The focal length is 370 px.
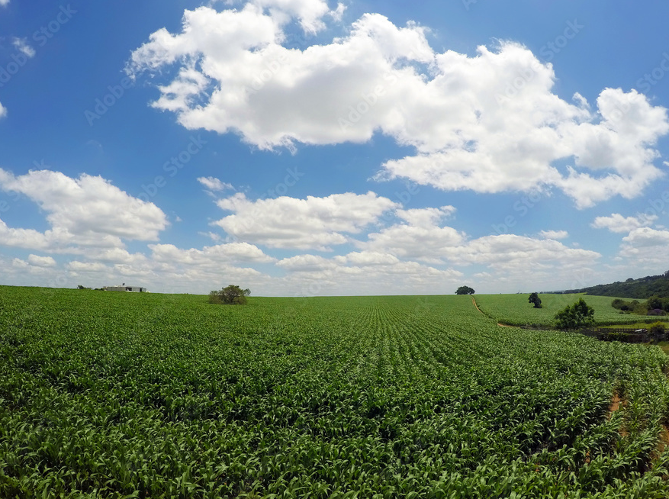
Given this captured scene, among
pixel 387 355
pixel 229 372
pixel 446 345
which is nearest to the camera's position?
pixel 229 372

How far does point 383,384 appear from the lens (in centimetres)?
1515

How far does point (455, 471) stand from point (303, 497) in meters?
3.93

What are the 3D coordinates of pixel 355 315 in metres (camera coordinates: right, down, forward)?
(3.74, 11.89, 65.19)

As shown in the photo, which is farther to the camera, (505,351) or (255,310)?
(255,310)

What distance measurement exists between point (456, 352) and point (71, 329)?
26.4 meters

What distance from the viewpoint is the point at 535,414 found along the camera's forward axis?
12.7 meters

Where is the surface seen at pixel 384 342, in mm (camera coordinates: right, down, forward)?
(4178, 7937, 31226)

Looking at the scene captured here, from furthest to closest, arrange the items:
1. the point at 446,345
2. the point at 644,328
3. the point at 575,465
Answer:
the point at 644,328 → the point at 446,345 → the point at 575,465

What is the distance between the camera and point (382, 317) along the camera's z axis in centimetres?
6476

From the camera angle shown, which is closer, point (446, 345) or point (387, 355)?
point (387, 355)

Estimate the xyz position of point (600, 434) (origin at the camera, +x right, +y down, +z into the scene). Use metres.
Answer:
(7.37, 5.16, 10.37)

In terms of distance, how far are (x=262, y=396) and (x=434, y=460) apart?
6.46m

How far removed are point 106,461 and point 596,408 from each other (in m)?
15.9

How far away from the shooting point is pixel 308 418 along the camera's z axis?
11715 mm

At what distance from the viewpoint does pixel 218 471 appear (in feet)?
24.9

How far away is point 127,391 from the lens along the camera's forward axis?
44.0 feet

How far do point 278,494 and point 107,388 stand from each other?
10009 mm

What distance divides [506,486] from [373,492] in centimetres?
269

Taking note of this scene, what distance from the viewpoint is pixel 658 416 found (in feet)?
39.4

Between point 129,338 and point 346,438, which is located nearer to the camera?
point 346,438

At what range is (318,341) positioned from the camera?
2792 cm

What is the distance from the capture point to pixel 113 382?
1454cm
